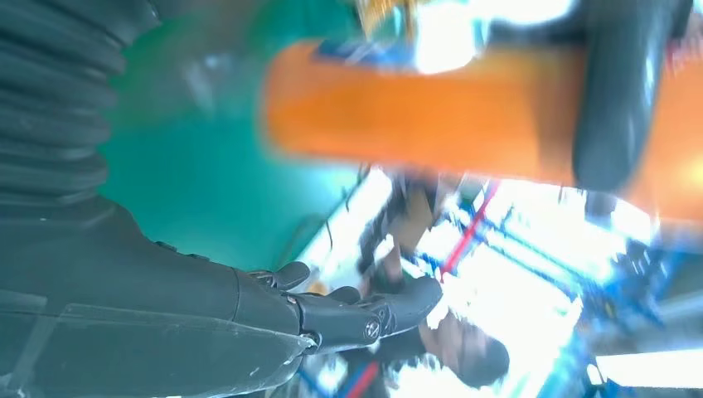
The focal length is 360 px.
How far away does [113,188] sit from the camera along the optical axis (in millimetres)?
381

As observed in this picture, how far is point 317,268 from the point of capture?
2.874 ft

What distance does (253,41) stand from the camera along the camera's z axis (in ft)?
1.37

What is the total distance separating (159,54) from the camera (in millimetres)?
346

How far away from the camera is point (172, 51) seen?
35.4 centimetres

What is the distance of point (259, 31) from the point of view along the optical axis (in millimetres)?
416

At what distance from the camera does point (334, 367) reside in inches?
36.84

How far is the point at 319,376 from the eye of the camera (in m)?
0.92

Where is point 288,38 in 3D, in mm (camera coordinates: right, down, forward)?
(-77, -208, 450)

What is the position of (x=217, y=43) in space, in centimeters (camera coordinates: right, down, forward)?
(-14.4, -17.3, 38.6)

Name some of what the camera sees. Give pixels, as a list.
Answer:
- orange bottle (432,116)
